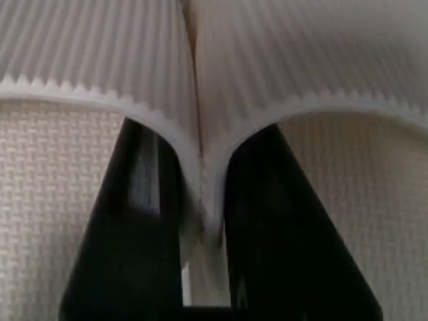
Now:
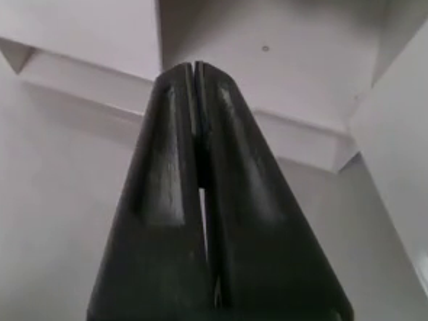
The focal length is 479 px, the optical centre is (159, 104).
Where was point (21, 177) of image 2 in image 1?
out of view
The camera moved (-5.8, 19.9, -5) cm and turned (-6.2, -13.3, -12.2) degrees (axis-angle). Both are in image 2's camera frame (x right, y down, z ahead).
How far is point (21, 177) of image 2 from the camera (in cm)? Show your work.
Same point in image 1: out of view, so can't triangulate
Depth by eye ≈ 80.5 cm
